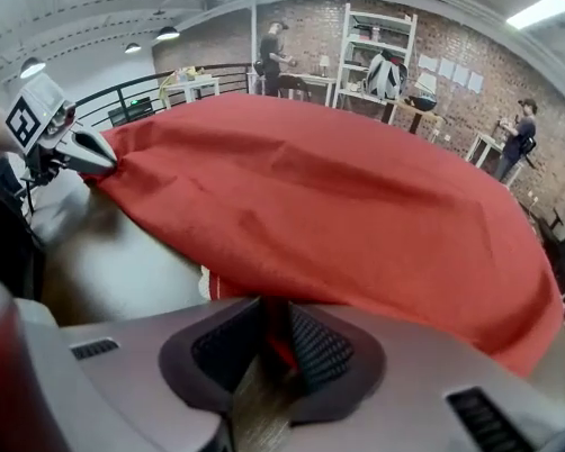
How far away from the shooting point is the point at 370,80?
1.11 m

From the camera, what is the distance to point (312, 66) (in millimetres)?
2473

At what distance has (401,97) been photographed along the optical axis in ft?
3.71

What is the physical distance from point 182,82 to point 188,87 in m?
0.34

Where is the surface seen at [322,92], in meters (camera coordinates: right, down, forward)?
(0.806, -2.565, 2.674)

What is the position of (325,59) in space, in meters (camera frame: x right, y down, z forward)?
(0.859, -3.101, 2.267)

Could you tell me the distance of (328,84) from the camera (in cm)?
230.5

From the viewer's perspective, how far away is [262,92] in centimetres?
328.3

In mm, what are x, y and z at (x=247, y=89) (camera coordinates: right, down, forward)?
(-835, -3289, 3279)

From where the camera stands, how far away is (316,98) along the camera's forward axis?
110.53 inches

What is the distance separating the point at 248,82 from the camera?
309.1cm

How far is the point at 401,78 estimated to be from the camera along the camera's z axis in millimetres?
1003

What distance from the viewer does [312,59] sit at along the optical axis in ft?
7.75
